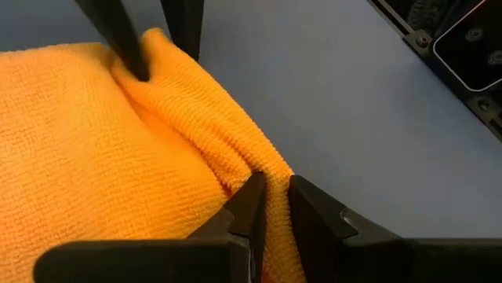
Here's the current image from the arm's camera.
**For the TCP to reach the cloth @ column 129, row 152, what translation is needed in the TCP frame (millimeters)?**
61mm to the left, 16mm up, 0mm back

